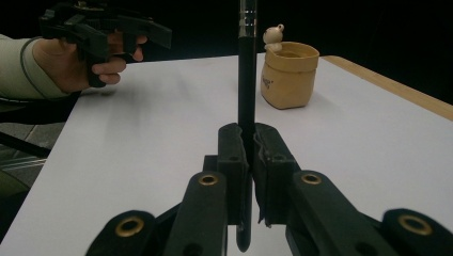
Input: Tell me the width of the tan cup @ (290, 66) in the real world. (Unit: centimeters) Return JSON.
Output: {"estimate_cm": 7.3}
Input: ok so the slim black pen @ (249, 107) and the tan cup @ (290, 66), which one is further away from the camera in this shot
Return JSON.
Output: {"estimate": "tan cup"}
Input: Tell me the distance between the slim black pen @ (249, 107) and the tan cup @ (290, 66). (Unit: centimeters) Return JSON.
Output: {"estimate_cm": 23.7}
